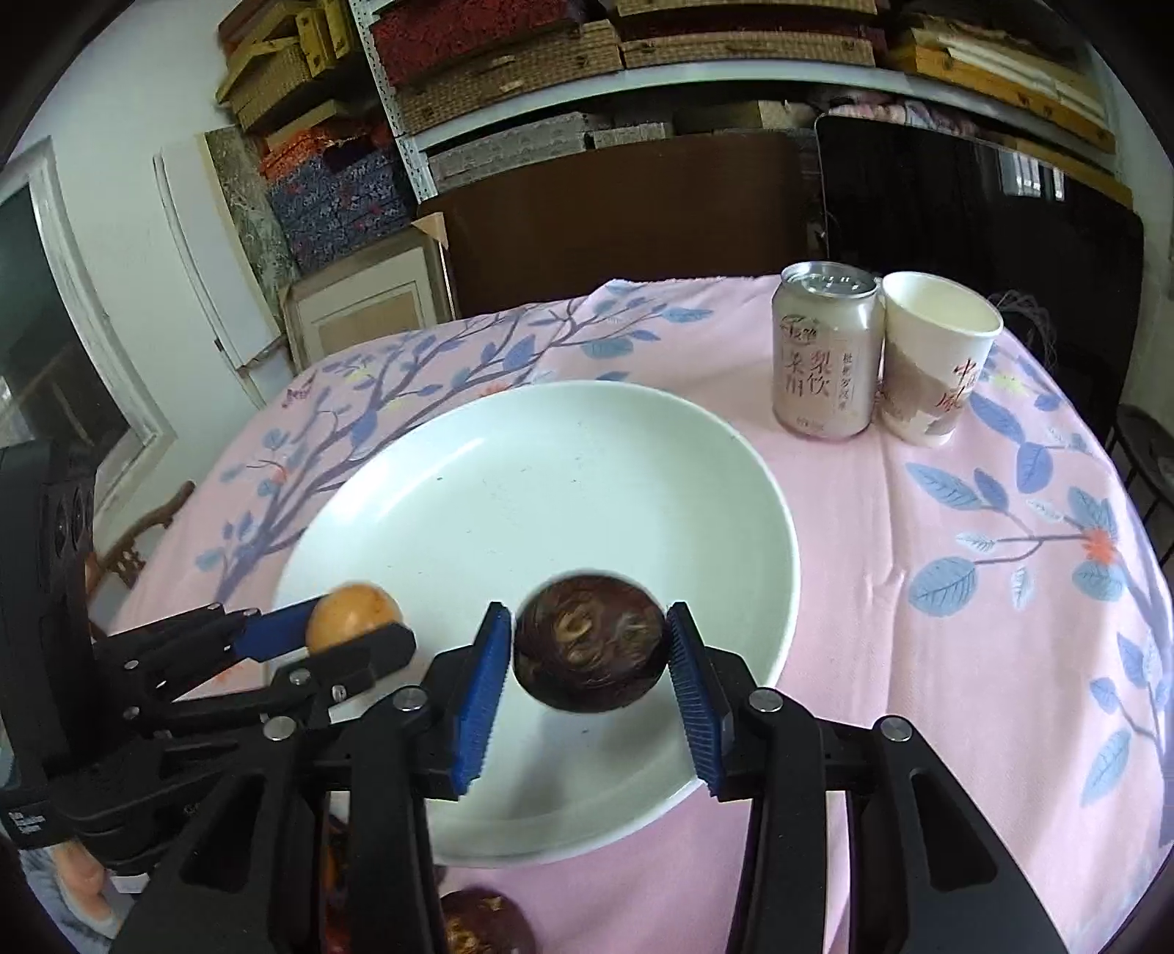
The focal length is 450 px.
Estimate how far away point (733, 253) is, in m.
0.83
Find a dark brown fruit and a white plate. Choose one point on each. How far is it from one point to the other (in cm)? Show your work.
Dark brown fruit: pixel (588, 637), depth ≈ 10.8 cm
White plate: pixel (532, 485), depth ≈ 25.8 cm
Gap in the image plane ≈ 5.4 cm
Depth gap = 25.8 − 10.8 = 15.0 cm
Distance = √(gap in the image plane² + depth gap²) = √(5.4² + 15.0²) = 15.9 cm
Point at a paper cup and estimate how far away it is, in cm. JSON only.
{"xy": [939, 326], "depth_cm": 15.5}
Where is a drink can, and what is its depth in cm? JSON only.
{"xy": [829, 310], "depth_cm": 18.6}
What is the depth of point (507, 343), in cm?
39.5
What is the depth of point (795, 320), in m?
0.20
